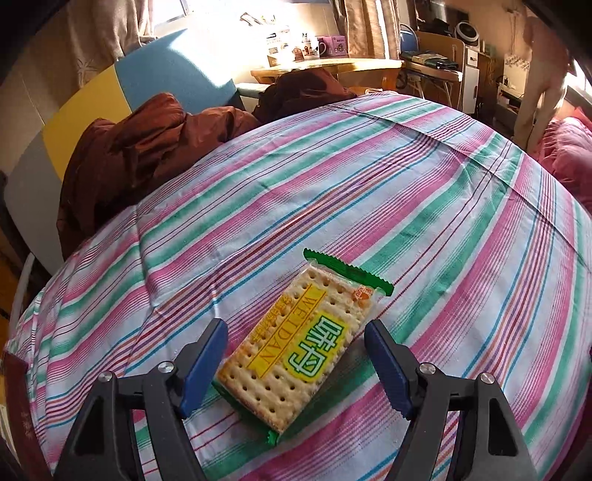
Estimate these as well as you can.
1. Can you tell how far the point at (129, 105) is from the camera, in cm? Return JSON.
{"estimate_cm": 48.2}
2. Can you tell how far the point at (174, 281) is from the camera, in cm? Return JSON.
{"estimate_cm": 17.1}
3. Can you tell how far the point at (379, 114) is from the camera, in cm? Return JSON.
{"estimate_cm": 28.6}
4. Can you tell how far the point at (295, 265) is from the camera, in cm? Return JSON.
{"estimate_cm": 15.9}
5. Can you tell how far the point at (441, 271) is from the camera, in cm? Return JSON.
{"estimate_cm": 13.2}
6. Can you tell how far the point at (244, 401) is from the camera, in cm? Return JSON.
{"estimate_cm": 9.6}
